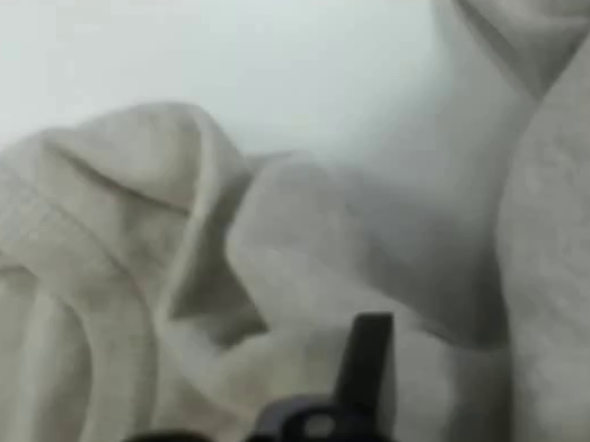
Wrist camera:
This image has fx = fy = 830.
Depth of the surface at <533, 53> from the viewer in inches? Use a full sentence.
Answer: By my estimate, the surface at <533, 53> is 9.4 inches from the camera.
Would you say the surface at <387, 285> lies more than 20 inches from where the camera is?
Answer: no
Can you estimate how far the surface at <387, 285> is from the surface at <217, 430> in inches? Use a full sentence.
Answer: distance from the surface at <217, 430> to the surface at <387, 285> is roughly 2.5 inches
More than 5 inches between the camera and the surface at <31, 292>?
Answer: yes
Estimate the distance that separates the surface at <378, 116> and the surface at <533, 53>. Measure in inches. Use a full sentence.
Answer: Taking depth into account, the surface at <378, 116> and the surface at <533, 53> are 2.0 inches apart.
